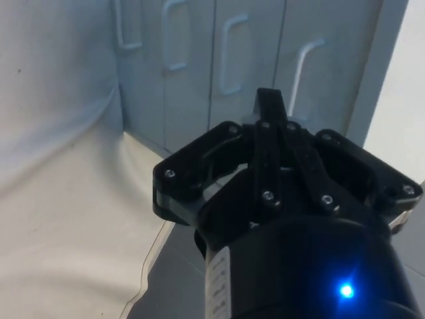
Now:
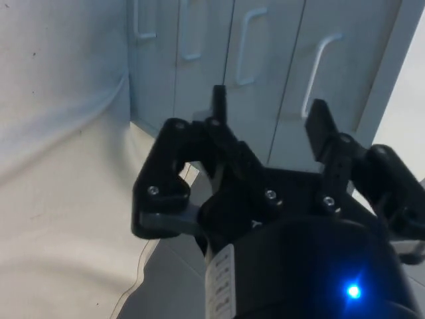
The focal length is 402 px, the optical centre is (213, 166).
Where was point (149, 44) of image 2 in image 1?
[136, 54]
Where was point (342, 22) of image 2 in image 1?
[323, 27]
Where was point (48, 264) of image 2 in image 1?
[49, 278]
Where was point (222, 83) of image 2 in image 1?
[210, 92]
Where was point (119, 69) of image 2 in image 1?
[109, 80]
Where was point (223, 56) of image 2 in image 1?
[208, 64]
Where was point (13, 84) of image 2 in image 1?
[0, 102]
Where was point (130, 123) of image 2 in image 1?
[124, 133]
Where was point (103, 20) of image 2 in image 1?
[89, 32]
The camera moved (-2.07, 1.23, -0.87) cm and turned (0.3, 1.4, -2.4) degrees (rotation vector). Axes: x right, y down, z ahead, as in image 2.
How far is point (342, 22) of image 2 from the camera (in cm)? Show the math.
Same point in image 1: (323, 27)
Lens distortion: small
Corrected for the turn = (323, 27) rotated by (-0.3, -1.4, 2.4) degrees = (318, 35)
Shift in x = 318 - 342 = -24 px
Pixels from centre = 318 - 213 = 105 px
Depth = (focal length * move right - pixels from centre * move ahead) / shift = (402 * (-2.07) - 105 * (-0.87)) / (-24) = (-832.14 - (-91.35)) / (-24) = -740.79 / (-24) = 30.9 cm
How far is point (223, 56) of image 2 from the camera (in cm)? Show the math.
Same point in image 1: (208, 64)
Lens distortion: small
Corrected for the turn = (208, 64) rotated by (-0.3, -1.4, 2.4) degrees = (202, 66)
Shift in x = 202 - 223 = -21 px
Pixels from centre = 202 - 213 = -11 px
Depth = (focal length * move right - pixels from centre * move ahead) / shift = (402 * (-2.07) - (-11) * (-0.87)) / (-21) = (-832.14 - 9.57) / (-21) = -841.71 / (-21) = 40.1 cm
